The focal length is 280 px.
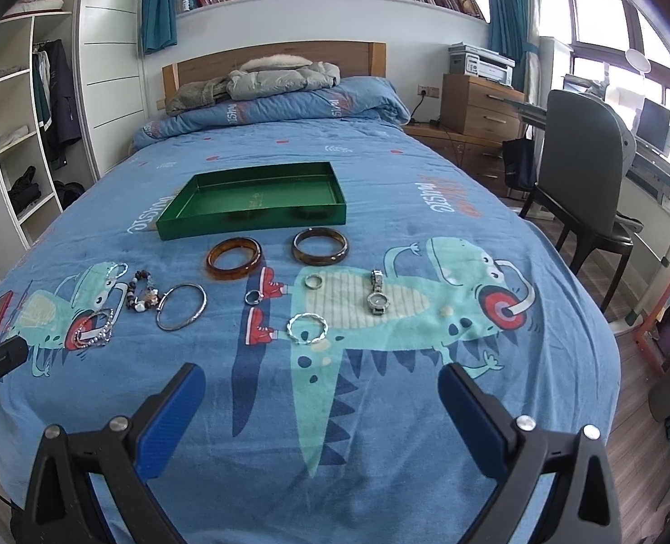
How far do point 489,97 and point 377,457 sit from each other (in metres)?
1.980

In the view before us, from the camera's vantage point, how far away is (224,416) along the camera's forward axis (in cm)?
20.3

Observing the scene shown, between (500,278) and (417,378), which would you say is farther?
(500,278)

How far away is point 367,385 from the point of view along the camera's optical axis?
0.740 ft

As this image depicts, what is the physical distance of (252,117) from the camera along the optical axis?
48.78 inches

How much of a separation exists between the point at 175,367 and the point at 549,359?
0.391 meters

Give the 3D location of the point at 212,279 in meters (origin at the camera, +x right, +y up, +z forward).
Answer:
(-0.151, -0.009, 0.319)

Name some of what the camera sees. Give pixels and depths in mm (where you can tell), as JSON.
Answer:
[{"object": "empty green tray", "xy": [181, 227], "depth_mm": 378}, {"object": "silver bangle", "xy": [180, 313]}, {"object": "amber bangle", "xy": [234, 257]}, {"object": "twisted silver ring", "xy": [308, 327]}, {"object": "watch", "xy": [377, 293], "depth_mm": 307}, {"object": "beaded bracelet", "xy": [142, 296]}]

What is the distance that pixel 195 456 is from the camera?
0.175m

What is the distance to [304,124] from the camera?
116.4 centimetres

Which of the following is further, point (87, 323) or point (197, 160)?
point (197, 160)

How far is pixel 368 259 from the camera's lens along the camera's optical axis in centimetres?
35.0

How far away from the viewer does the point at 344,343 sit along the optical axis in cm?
25.7

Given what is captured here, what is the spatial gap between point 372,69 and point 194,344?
6.407 ft

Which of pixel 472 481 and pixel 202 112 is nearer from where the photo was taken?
pixel 472 481

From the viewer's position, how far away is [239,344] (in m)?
0.252

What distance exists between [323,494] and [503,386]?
0.186 m

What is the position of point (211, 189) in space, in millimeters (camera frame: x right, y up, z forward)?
(-261, 177, 531)
